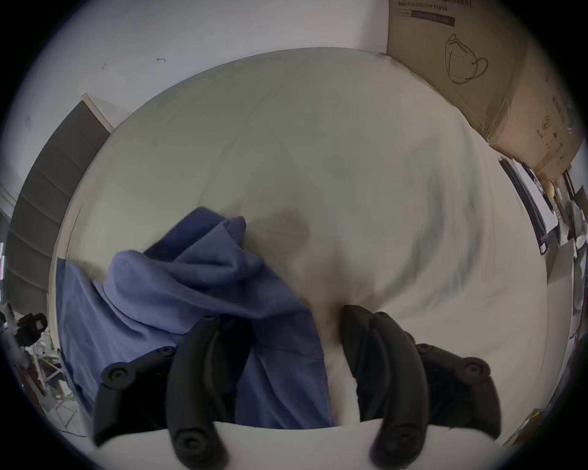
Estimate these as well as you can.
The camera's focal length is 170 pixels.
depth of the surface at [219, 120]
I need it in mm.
187 mm.
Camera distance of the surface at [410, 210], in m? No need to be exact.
0.11 m.
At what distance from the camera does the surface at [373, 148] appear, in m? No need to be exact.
0.14 m.
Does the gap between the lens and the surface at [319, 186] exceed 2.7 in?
Yes.
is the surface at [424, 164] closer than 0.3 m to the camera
Yes.
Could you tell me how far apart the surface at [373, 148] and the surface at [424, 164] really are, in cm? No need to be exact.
5 cm.
